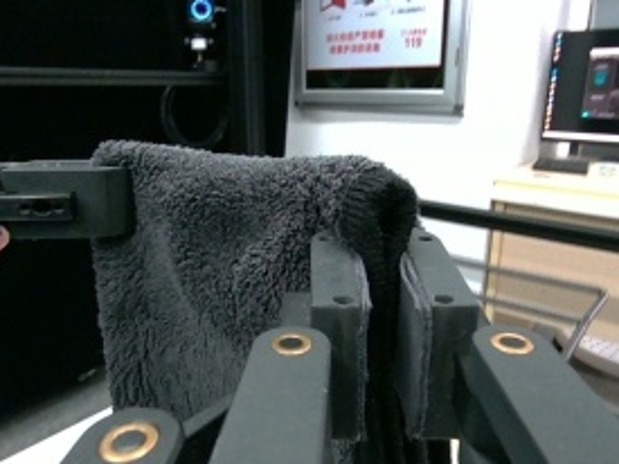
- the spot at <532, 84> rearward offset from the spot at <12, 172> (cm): 139
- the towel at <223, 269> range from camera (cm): 15
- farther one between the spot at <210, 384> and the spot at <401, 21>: spot at <401, 21>
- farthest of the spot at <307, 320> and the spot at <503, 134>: spot at <503, 134>
